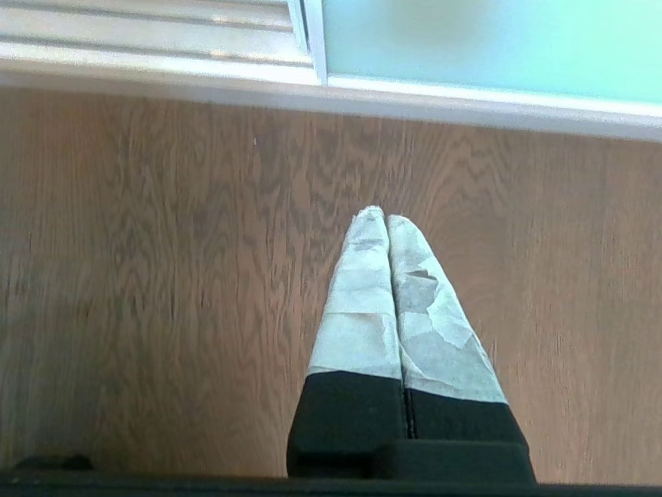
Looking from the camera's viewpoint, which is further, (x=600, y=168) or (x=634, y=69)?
(x=600, y=168)

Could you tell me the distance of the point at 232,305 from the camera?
0.573 metres

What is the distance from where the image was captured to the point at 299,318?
0.572 meters

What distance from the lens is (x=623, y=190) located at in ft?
1.881

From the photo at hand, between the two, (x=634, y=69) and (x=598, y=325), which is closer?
(x=634, y=69)

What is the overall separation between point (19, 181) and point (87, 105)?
0.430 ft

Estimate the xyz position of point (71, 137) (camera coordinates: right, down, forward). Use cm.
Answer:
(-33.4, -14.3, 57.8)

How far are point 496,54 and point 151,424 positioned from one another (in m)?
0.585

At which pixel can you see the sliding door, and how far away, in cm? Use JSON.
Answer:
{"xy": [547, 47], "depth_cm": 40.2}

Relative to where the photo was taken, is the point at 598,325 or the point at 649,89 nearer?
the point at 649,89

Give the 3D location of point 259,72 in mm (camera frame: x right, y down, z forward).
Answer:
(-82, -203, 514)

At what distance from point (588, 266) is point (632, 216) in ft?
0.293

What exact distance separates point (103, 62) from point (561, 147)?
1.878 ft

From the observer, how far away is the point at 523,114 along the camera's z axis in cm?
54.0

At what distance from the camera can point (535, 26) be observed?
0.372 m

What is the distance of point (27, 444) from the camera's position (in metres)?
0.572

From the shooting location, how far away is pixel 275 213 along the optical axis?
0.575 meters

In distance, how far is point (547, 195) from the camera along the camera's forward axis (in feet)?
1.879
